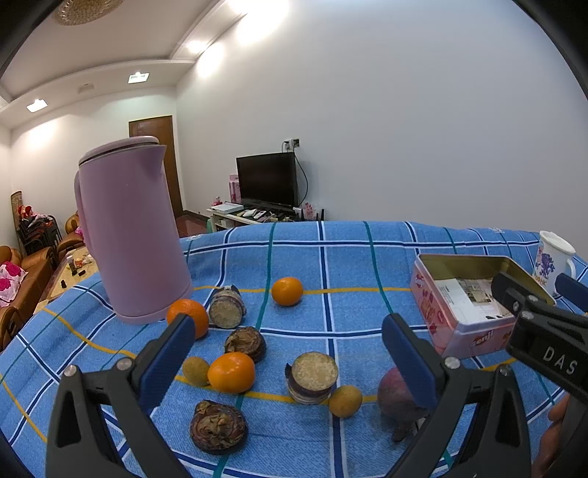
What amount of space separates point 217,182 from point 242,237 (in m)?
2.83

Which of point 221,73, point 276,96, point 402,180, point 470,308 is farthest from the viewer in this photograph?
point 221,73

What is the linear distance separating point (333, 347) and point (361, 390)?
0.06 meters

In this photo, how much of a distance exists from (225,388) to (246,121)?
2475mm

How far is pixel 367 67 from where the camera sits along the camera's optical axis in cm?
105.9

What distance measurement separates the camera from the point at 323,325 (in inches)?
9.49

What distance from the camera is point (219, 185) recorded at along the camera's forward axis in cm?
288.0

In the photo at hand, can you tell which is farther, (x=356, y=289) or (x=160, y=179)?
(x=356, y=289)

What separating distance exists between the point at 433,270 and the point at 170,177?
4.59m

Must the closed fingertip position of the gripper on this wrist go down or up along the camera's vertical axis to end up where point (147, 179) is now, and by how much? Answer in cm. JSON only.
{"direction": "up", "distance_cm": 11.9}

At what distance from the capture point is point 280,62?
4.925 feet

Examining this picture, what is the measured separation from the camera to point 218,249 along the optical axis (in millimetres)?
366

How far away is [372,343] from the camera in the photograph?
0.21 meters

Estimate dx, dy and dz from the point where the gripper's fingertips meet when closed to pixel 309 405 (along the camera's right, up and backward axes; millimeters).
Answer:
(18, -90, -21)

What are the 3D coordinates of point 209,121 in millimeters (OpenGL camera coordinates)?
(-1091, 1803, -2616)

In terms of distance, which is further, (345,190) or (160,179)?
(345,190)

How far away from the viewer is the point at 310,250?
340mm

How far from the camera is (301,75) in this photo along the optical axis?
1430 millimetres

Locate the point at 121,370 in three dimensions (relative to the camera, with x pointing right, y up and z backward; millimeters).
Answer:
(-61, -44, -57)

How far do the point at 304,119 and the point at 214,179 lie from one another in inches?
70.03

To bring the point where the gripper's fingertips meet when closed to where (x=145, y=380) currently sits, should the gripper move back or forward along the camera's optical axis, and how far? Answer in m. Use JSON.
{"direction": "back", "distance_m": 0.072}

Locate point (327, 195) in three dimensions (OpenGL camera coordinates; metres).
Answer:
(0.314, 0.439, -1.691)

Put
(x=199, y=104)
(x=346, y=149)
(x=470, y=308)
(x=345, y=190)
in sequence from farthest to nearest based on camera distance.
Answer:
(x=199, y=104), (x=345, y=190), (x=346, y=149), (x=470, y=308)

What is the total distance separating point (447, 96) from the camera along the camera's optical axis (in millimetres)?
805

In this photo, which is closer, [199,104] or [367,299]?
[367,299]

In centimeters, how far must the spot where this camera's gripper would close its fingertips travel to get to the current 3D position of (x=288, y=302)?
14.6

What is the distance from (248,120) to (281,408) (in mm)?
2473
